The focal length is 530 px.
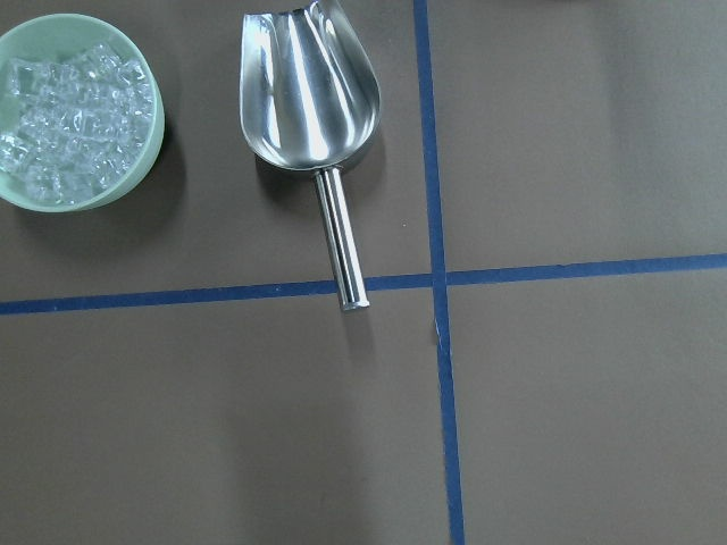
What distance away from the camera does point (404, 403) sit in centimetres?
37.5

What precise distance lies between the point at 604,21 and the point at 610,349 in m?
0.241

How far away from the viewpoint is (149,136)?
343mm

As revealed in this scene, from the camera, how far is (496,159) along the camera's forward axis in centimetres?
38.5

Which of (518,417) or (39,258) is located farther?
(39,258)

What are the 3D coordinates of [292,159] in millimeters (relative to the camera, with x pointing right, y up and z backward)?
(-49, 76, -357)

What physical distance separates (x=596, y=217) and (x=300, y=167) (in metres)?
0.214

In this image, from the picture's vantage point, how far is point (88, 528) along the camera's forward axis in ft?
1.249

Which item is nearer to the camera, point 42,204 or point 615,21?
point 42,204

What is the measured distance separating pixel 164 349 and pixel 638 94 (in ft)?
1.296

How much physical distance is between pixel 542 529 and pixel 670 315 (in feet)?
0.574

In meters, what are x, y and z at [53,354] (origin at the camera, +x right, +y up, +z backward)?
(-0.233, -0.063, -0.392)

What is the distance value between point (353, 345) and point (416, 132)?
6.46 inches

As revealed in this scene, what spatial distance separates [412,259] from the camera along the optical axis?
38.3 centimetres

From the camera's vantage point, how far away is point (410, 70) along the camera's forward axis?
0.394 metres

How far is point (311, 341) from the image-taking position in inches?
15.06

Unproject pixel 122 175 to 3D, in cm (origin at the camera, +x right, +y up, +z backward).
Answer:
(-16.4, 6.5, -35.5)

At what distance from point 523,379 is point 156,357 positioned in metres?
0.267

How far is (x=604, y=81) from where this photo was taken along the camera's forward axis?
385 millimetres

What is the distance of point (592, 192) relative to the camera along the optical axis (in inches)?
14.92
